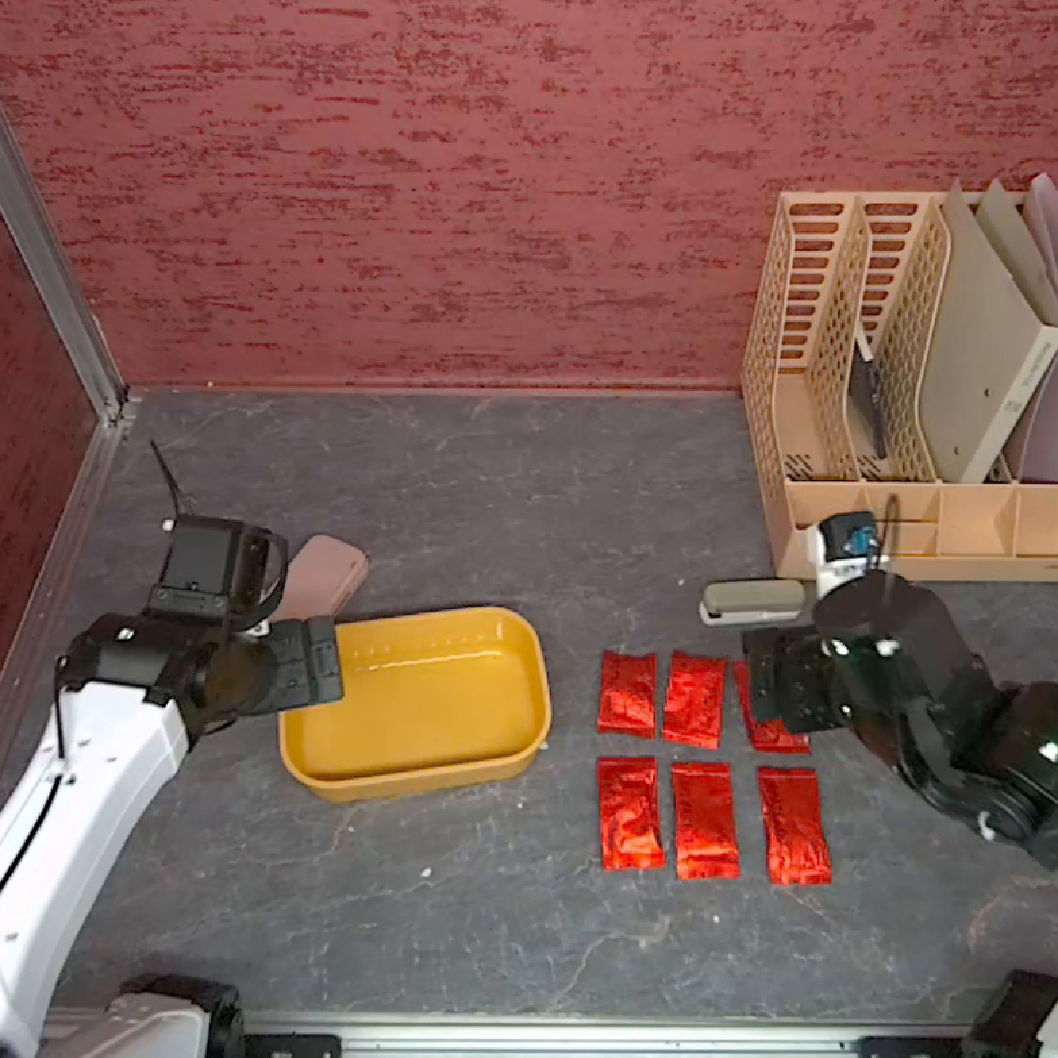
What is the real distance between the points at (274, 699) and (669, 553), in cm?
50.1
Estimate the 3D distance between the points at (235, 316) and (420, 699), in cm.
52.9
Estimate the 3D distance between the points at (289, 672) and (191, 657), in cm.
18.3
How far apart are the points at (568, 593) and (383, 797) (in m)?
0.288
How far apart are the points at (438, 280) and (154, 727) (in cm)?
72.7
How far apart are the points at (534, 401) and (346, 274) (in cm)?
27.7
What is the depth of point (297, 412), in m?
1.223
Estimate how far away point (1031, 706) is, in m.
0.522
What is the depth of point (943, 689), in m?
0.529
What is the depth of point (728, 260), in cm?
112.4
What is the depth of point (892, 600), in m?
0.514
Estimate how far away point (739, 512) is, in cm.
112.5
